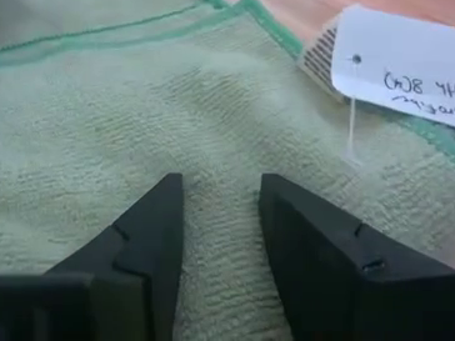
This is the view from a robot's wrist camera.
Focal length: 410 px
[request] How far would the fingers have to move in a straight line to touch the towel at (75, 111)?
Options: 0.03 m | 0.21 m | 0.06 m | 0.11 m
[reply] 0.06 m
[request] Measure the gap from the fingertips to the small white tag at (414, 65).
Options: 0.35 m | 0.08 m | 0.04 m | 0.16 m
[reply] 0.08 m
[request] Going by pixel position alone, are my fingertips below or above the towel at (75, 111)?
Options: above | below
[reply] below
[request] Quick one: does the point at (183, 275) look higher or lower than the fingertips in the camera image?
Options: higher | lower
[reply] lower
